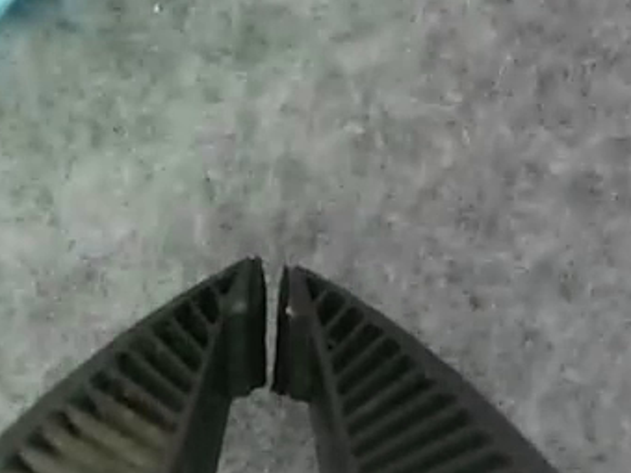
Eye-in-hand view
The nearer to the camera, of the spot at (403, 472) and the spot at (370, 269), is the spot at (403, 472).
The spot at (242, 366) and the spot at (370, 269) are 3 cm apart.
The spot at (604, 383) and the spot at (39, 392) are 9 cm apart.
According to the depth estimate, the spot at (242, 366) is 12 cm from the camera.
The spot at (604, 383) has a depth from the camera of 14 cm.
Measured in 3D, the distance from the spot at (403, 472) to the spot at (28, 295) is 7 cm.
